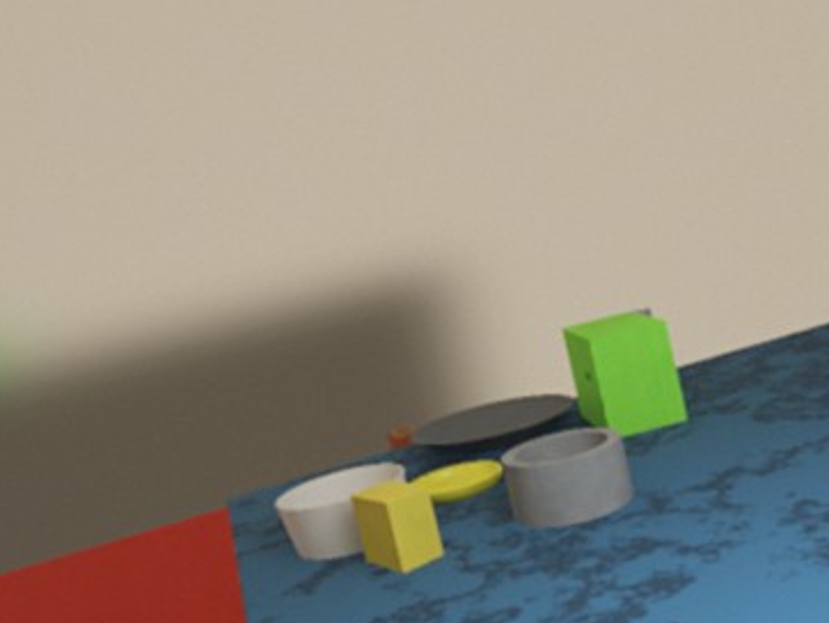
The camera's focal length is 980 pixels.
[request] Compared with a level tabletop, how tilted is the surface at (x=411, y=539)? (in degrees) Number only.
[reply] 90
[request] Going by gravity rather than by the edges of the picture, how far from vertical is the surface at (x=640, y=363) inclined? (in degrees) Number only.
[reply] 0
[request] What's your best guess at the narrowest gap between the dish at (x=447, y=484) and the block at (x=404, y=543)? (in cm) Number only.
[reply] 8.5
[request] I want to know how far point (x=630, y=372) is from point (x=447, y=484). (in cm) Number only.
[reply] 20.7
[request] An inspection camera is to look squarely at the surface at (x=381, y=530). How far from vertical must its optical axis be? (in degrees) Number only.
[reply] 89
